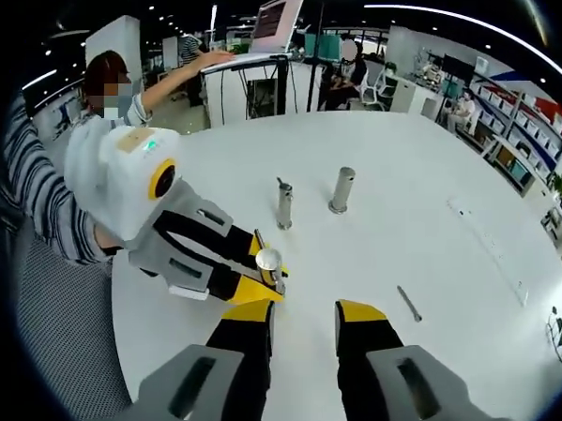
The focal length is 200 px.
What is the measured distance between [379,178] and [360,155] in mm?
79

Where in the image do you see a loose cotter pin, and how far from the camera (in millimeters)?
(409, 304), 171 millimeters

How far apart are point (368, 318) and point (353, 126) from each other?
1.712 ft

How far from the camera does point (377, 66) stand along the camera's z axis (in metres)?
1.730

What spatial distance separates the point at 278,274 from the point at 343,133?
415mm

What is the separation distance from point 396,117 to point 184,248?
0.794m

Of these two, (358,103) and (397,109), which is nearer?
(358,103)

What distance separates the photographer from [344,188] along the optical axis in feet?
0.772

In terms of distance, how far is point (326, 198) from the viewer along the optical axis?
286mm

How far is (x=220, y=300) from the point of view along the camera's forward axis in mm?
182

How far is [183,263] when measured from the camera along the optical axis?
12.8 centimetres

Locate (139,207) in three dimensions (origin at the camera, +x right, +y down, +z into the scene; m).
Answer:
(-0.083, -0.002, 0.094)

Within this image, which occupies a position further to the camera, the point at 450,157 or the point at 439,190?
the point at 450,157

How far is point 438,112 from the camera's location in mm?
2383

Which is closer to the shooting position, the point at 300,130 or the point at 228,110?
the point at 300,130

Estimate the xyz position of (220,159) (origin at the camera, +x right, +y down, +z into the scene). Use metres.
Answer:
(-0.113, -0.095, 0.352)

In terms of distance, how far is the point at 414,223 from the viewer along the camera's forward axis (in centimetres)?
25.3

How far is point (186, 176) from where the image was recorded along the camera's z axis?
12.57 inches
